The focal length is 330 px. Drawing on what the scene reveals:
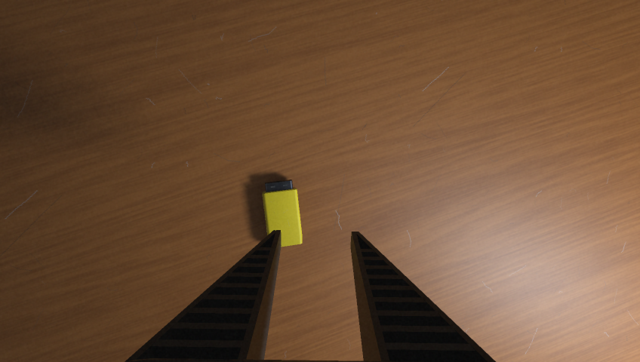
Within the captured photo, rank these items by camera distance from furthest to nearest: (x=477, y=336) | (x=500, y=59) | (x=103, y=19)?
(x=477, y=336) → (x=500, y=59) → (x=103, y=19)

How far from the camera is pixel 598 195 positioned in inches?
11.69

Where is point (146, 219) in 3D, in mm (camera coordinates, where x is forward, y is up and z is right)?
(243, -28, -126)

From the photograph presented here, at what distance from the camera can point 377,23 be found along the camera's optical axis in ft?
0.83

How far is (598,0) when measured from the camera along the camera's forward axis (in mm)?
277

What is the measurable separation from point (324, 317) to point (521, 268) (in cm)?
17.7

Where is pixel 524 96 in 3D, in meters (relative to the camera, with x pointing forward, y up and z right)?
(0.277, 0.070, 0.169)

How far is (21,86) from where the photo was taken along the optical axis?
0.730ft

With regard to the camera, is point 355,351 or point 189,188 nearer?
point 189,188

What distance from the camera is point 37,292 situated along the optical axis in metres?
0.24

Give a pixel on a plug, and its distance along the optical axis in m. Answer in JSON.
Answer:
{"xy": [282, 211], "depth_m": 0.246}

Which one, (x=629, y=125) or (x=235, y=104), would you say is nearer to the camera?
(x=235, y=104)

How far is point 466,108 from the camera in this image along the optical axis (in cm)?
27.0

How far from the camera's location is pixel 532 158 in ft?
0.93

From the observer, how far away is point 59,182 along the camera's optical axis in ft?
0.76

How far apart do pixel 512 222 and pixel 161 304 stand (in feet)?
0.96

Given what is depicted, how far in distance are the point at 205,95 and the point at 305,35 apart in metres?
0.09

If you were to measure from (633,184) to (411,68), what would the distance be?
0.765ft
